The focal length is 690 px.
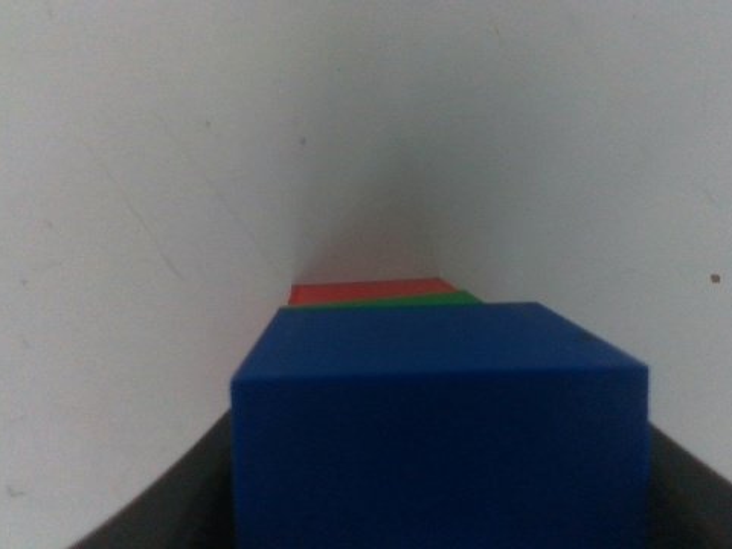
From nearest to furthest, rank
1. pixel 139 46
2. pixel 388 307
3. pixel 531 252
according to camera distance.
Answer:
pixel 388 307
pixel 139 46
pixel 531 252

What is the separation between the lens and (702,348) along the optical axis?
0.238 metres

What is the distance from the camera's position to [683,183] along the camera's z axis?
0.232 m

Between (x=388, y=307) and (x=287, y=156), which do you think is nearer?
(x=388, y=307)

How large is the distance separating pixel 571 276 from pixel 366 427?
16.3cm

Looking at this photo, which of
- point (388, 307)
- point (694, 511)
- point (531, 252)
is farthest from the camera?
point (531, 252)

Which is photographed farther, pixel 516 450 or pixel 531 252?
pixel 531 252

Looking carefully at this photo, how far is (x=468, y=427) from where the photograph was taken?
0.086 metres

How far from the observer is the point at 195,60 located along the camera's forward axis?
211mm

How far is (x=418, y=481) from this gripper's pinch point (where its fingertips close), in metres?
0.034

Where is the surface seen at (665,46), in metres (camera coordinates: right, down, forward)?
(0.100, -0.076, 0.227)

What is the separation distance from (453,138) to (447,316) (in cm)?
9.2

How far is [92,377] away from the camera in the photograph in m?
0.220

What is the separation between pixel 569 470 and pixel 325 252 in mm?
144

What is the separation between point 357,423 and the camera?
85mm

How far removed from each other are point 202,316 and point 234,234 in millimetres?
28

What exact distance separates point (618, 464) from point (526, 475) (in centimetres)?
1.3

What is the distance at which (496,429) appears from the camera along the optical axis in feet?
0.284

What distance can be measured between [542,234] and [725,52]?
87mm

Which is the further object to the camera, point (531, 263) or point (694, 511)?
point (531, 263)

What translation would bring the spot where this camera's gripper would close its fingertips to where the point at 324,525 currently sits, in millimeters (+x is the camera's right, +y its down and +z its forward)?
(-15, -1, -34)

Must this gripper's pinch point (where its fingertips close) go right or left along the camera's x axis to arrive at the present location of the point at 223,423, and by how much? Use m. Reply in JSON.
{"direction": "left", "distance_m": 0.032}

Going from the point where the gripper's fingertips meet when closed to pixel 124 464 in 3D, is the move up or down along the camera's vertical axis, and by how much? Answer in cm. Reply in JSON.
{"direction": "down", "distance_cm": 2.9}

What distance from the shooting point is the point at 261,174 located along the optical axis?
0.711ft

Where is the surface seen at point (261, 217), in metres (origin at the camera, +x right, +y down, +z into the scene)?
(-0.033, -0.018, 0.218)

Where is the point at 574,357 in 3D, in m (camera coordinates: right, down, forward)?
(0.029, 0.011, 0.094)

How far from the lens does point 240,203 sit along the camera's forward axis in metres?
0.217
